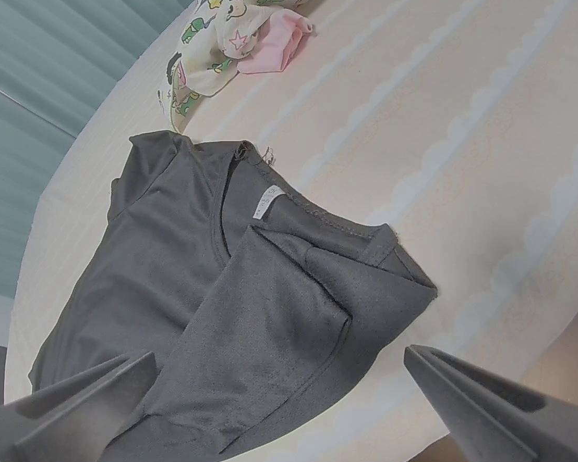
| the surface at [86, 224] vs the surface at [115, 52] nearer | surface at [86, 224] |
| d(the surface at [86, 224], the surface at [159, 24]) (inches) | 54 |
| measured depth of the surface at [427, 144] (inches) | 7 |
| distance from camera to the surface at [159, 24] (inches) | 46 |
| how much farther the surface at [159, 313] is than the surface at [488, 193] (inches) | 4 |
| distance from camera to the surface at [26, 163] (inches) | 49 |
| true distance the surface at [427, 144] to the surface at [115, 52] (inches) | 67 |
| d(the surface at [26, 163], the surface at [159, 313]) (inches) | 75 |
